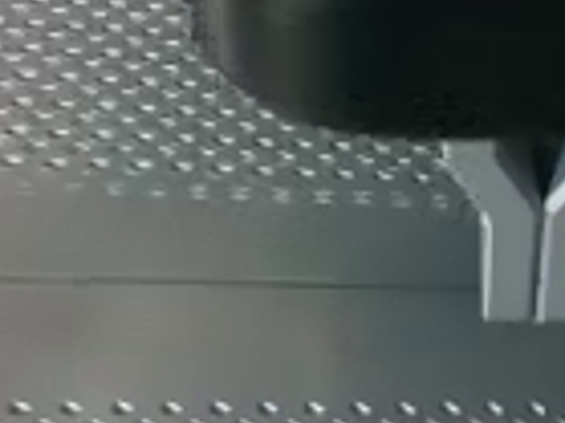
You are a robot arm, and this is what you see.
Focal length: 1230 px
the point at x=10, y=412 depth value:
52.3 cm
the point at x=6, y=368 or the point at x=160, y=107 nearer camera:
The point at x=6, y=368
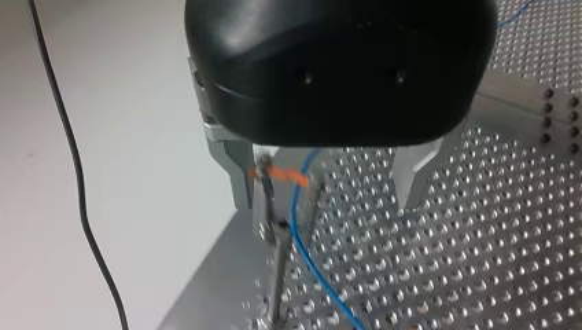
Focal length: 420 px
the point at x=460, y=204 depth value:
39.7 cm
